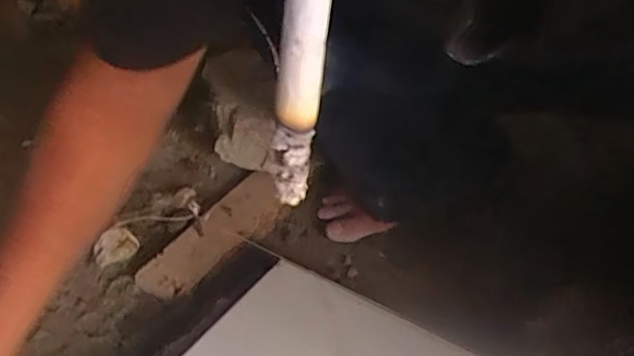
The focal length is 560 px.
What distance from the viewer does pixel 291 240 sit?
24.28 inches

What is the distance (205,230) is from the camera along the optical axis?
606 mm

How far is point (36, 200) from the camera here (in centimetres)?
37.8

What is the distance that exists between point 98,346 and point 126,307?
4.6 cm

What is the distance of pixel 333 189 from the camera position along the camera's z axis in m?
0.640

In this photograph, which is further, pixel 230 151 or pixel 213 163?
pixel 213 163

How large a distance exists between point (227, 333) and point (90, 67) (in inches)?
9.15

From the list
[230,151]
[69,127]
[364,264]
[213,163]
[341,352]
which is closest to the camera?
[69,127]

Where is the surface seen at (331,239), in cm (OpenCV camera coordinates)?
(1.6, 6.7, 60.8)

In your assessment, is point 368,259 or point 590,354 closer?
point 590,354

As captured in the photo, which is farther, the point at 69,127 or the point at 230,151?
the point at 230,151

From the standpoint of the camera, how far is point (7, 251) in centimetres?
37.1

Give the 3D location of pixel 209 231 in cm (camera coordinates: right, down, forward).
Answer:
(-11.7, 5.8, 60.5)

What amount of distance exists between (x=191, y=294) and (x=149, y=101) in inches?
8.42

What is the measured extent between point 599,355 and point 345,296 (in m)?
0.211

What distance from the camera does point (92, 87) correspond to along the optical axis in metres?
0.387

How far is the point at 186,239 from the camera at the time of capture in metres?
0.601

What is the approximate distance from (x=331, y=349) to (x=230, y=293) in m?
0.117

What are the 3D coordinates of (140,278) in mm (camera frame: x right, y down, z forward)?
(-177, 101, 558)

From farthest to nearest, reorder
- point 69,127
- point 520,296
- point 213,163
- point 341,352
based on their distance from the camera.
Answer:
point 213,163 → point 520,296 → point 341,352 → point 69,127

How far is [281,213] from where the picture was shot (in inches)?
25.44

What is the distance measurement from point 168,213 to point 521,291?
403 millimetres

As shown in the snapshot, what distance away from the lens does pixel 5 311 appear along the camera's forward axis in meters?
0.369
